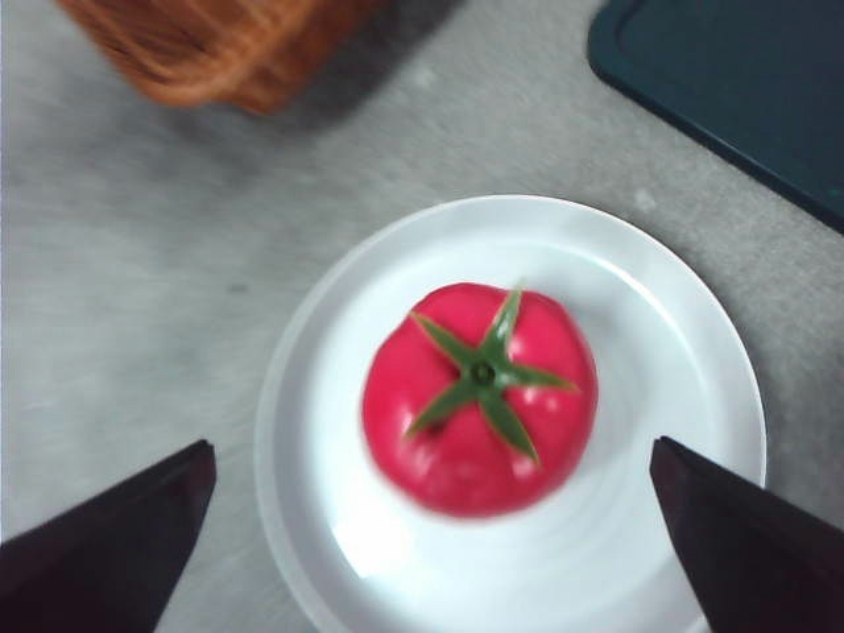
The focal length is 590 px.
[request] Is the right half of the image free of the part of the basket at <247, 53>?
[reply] Yes
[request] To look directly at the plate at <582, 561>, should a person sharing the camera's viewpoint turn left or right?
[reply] Right
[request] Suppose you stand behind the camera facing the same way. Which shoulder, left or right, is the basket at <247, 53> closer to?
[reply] Left
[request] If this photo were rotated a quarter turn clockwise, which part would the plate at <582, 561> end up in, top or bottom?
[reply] Bottom
